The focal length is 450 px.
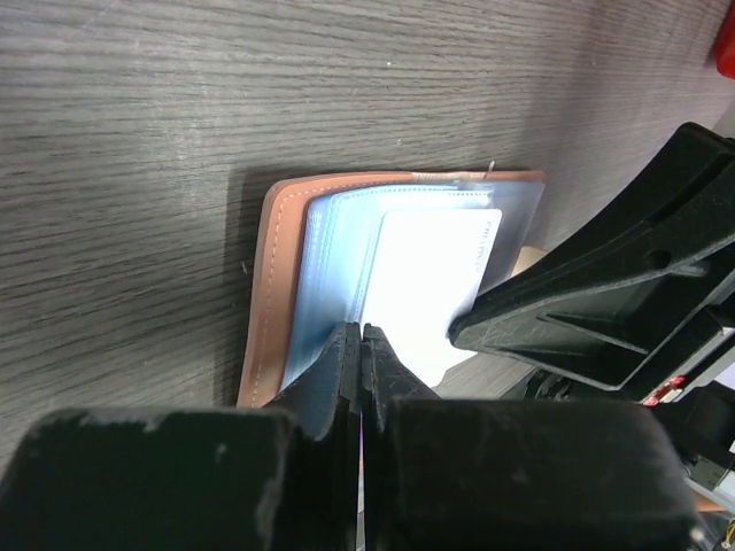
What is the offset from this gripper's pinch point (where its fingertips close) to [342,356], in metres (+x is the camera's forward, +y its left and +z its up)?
(-0.039, 0.003, -0.001)

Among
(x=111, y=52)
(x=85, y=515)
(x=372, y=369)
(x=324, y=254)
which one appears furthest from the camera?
(x=324, y=254)

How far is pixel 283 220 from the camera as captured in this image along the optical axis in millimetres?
113

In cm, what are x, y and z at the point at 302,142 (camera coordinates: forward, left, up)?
(11.3, 1.7, 3.4)

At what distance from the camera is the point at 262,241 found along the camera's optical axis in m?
0.113

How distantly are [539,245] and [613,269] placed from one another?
9.7 centimetres

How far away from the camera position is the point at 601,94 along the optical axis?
230 millimetres

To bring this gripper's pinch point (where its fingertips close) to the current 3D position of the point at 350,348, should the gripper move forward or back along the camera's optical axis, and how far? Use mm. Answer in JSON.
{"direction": "back", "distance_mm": 32}

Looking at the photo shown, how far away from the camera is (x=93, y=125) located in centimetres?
7.9

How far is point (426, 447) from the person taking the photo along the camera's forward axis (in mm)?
32

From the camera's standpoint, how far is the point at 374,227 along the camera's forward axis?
0.135 meters

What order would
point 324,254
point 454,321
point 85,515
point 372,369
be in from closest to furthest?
point 85,515 → point 372,369 → point 324,254 → point 454,321

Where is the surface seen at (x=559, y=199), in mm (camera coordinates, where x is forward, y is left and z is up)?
(252, -107, 44)

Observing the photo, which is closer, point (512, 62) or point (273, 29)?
point (273, 29)

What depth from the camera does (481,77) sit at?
0.503 feet

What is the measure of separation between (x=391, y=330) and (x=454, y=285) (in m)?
0.031

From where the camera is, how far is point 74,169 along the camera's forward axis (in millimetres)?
80

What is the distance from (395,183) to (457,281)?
5.4cm

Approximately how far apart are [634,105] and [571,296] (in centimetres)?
17.5

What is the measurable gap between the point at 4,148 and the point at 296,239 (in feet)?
0.203

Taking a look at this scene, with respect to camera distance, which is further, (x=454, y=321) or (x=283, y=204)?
(x=454, y=321)

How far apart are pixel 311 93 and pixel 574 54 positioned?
0.467ft

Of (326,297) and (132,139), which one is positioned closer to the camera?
(132,139)

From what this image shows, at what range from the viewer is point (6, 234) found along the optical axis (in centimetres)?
7.7

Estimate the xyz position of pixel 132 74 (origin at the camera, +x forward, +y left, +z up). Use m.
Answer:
(0.080, 0.042, 0.037)

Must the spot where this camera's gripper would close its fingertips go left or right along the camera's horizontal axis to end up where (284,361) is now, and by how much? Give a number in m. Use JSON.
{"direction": "left", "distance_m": 0.022}

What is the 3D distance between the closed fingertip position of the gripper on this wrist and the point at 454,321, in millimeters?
54
